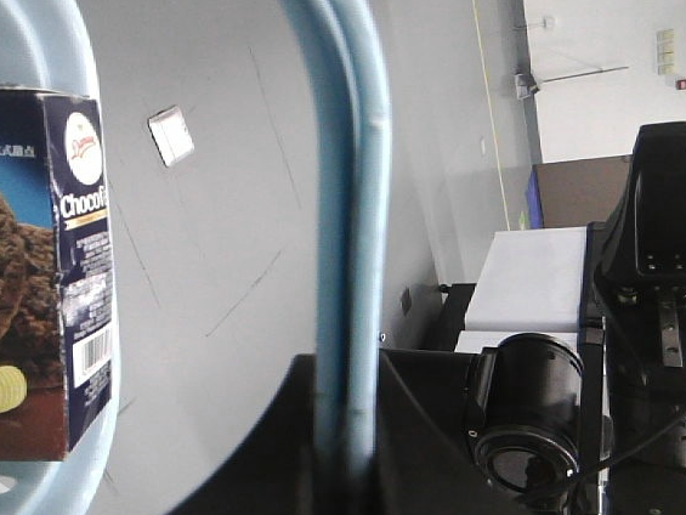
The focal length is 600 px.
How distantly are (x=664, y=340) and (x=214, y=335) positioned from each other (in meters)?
1.363

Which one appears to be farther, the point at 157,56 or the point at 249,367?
the point at 249,367

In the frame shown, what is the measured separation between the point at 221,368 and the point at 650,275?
4.598 ft

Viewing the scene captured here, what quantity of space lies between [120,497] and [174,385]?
27.9cm

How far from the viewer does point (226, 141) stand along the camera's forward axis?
160.9cm

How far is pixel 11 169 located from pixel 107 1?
1234 millimetres

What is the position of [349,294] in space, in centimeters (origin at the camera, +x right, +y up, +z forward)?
(0.1, -0.5, 8.5)

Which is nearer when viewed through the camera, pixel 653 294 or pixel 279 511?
pixel 279 511

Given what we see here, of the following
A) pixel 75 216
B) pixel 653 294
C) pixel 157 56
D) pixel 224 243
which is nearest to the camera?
pixel 75 216

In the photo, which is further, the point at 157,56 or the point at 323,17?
the point at 157,56

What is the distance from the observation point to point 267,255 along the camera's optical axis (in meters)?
1.768

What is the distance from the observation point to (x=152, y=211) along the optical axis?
1.351m

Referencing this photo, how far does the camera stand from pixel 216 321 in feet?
5.118

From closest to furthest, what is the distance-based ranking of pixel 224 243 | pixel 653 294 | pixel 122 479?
pixel 653 294 < pixel 122 479 < pixel 224 243

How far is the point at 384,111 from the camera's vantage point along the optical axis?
3.20 inches

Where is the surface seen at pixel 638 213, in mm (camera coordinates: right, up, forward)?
(138, 21, 283)

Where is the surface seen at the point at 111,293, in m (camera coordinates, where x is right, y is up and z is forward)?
(-0.090, -0.014, 0.233)

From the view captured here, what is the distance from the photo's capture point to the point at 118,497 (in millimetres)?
1207

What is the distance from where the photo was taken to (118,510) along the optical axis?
3.963 ft

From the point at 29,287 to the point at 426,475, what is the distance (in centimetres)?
16.8

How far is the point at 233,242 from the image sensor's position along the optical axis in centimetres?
162.9

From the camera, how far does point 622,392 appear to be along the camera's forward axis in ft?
1.060

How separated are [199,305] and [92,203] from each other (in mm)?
1338
